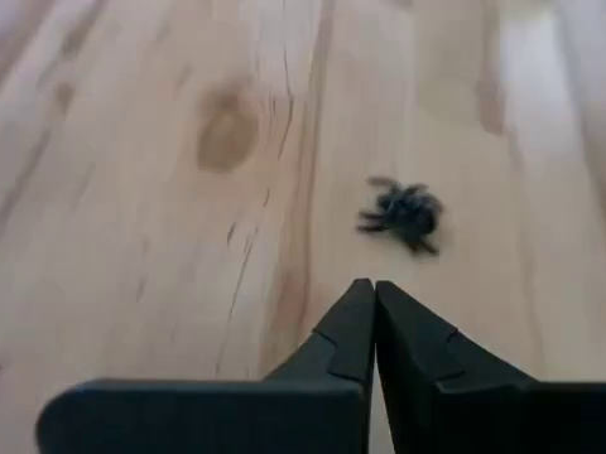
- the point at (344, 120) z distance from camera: 154 millimeters
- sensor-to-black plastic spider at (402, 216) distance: 140 millimeters
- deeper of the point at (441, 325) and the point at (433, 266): the point at (433, 266)
